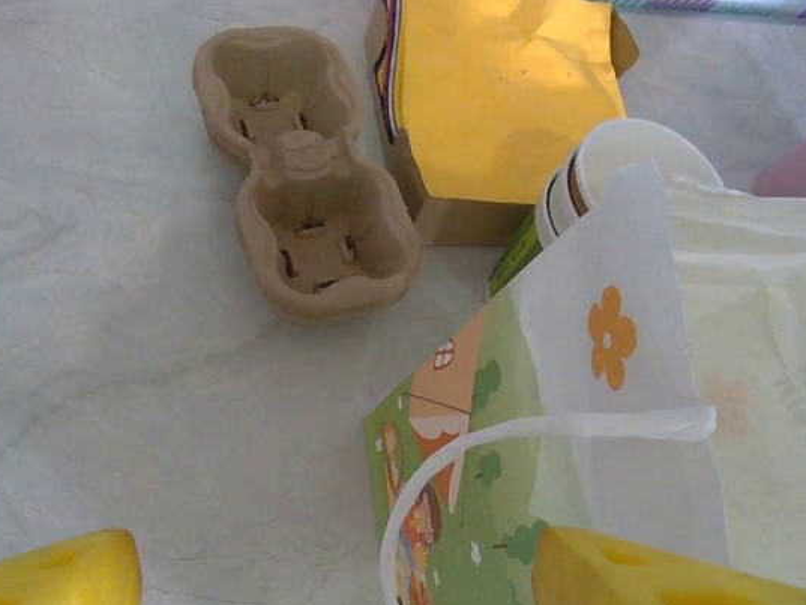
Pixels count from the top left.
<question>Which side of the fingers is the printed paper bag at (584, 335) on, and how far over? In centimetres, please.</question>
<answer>right 6.9 centimetres</answer>
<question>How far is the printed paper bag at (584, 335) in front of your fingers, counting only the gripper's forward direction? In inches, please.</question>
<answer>3.0 inches</answer>
